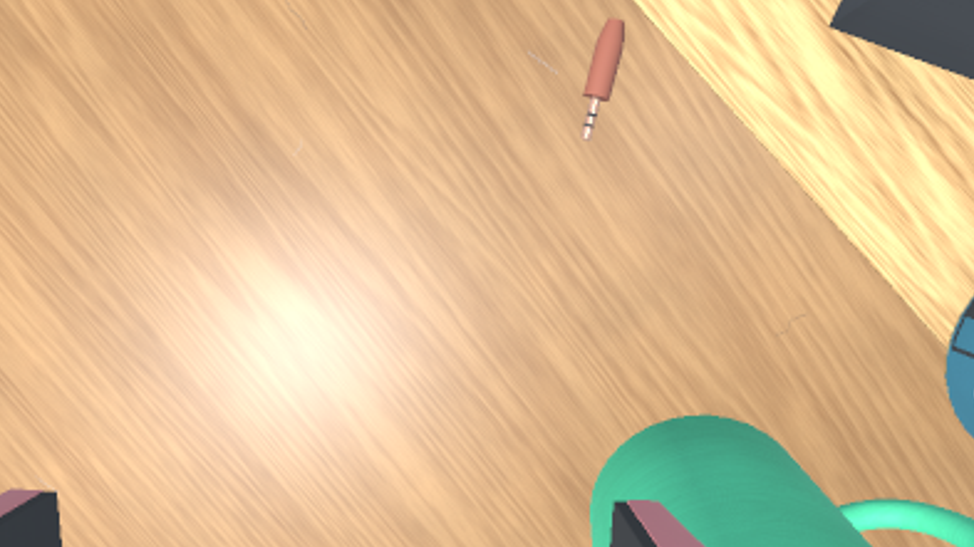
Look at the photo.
Which way, up or down in the wrist camera picture, should the jaws move so they point straight at the surface at (819,33)? up
is the plug more right than the gripper fingers
(yes/no) yes
Is the surface at (819,33) located at the right of the gripper, in this picture? (yes/no) yes
